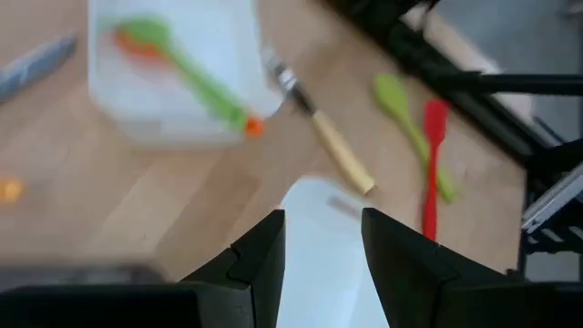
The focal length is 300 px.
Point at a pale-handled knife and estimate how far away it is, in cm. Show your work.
Location: (39, 63)
Opposite edges: (27, 52), (42, 77)
Span in the image = sqrt((42 - 27)^2 + (77 - 52)^2) = 29 px
Real span ≈ 2.7 cm
Depth = focal length * real span / span in the image = 300 * 2.7 / 29 = 27.9 cm
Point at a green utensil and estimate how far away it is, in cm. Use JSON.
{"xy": [389, 92], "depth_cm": 42.1}
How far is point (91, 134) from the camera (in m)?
0.264
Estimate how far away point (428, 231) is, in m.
0.371
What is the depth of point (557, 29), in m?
2.872
